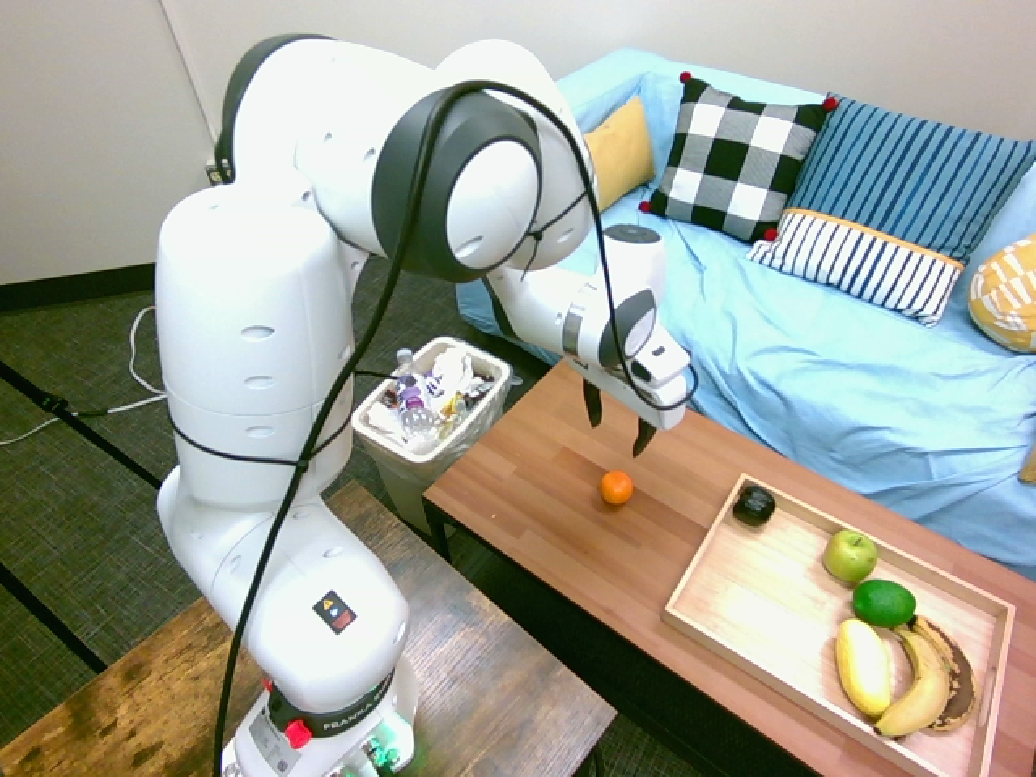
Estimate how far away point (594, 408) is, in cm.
97.7
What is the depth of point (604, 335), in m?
0.702
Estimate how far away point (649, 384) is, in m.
0.819
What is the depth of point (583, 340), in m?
0.716
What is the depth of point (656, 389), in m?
0.815
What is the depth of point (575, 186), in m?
0.509
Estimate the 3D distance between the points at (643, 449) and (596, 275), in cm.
32.1
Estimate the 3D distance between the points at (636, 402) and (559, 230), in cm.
40.7
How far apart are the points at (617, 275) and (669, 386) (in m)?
0.176
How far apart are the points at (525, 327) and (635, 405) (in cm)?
21.6
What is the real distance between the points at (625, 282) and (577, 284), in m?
0.055
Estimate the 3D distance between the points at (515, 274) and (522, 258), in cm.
15.9
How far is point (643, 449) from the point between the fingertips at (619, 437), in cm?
4.9
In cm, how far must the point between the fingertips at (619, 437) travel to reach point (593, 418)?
4.9
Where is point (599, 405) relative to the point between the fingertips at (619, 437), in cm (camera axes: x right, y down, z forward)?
-3.0, -5.0, -0.3
